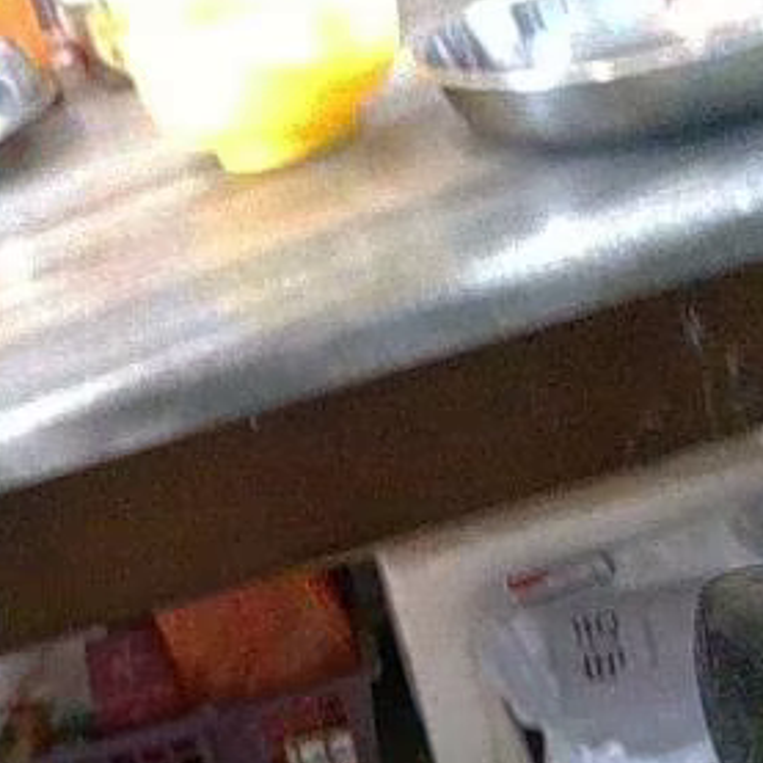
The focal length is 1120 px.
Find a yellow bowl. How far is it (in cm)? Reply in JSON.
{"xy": [257, 64], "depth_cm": 38.0}
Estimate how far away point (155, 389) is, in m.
0.288
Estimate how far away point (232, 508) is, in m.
0.335
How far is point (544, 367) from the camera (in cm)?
32.1
